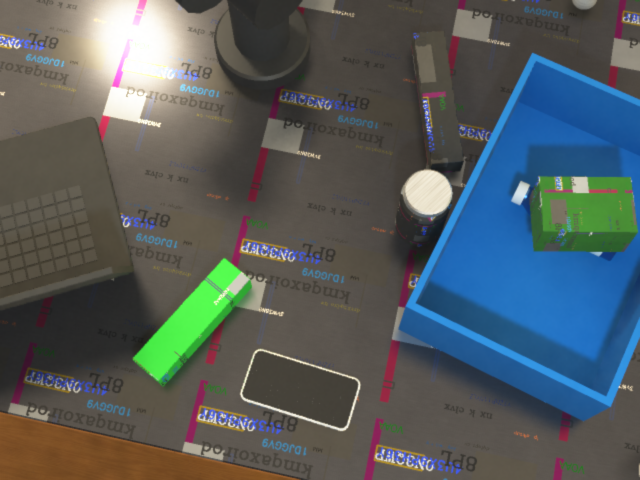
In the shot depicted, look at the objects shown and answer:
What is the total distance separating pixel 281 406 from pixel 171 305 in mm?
199

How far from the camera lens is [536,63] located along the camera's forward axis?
124.5 cm

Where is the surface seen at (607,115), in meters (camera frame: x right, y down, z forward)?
(0.381, -0.165, 1.273)

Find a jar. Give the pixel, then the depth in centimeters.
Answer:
[423, 207], 117.0 centimeters

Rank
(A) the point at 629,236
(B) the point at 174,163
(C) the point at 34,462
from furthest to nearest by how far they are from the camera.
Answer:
(C) the point at 34,462 → (B) the point at 174,163 → (A) the point at 629,236

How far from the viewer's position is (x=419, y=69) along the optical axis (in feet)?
4.366

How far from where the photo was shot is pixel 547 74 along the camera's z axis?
4.117ft

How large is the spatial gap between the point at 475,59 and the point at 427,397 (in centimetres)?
49.1

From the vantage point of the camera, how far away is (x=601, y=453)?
1200 millimetres

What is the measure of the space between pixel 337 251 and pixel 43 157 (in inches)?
16.68

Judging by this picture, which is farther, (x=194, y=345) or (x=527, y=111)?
(x=527, y=111)

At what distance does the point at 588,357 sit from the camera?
123.6cm

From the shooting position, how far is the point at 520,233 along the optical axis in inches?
50.75

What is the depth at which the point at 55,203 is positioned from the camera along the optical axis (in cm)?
129.6

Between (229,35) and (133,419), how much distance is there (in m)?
0.543

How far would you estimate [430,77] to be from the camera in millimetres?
1327

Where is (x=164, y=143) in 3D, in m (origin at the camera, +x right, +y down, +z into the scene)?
(-0.216, -0.134, 1.336)

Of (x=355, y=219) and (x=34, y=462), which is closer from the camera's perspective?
(x=355, y=219)
